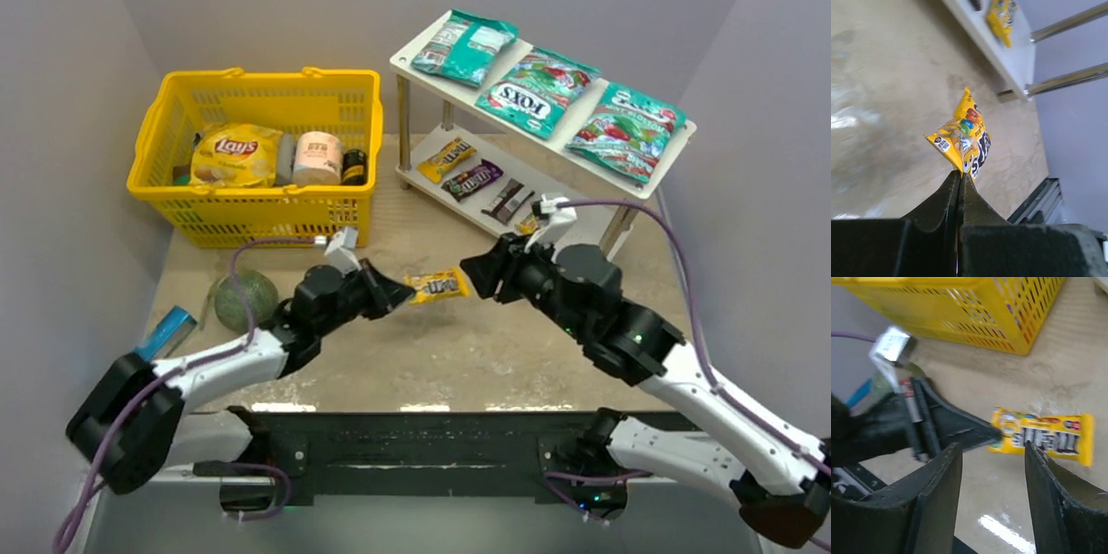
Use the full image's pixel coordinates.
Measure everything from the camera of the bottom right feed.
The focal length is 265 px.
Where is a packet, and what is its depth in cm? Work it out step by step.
Location: (1049, 435)
Edge pixels: (1004, 433), (1093, 440)
Size in the image = √((1093 − 1004)² + (440 − 433)²) = 89 px
Actual size ≈ 10.3 cm
Distance = focal length × actual size ÷ size in the image = 265 × 10.3 ÷ 89 = 30.7 cm
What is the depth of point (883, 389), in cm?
51.0
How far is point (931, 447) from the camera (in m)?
0.303
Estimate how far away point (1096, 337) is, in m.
0.475
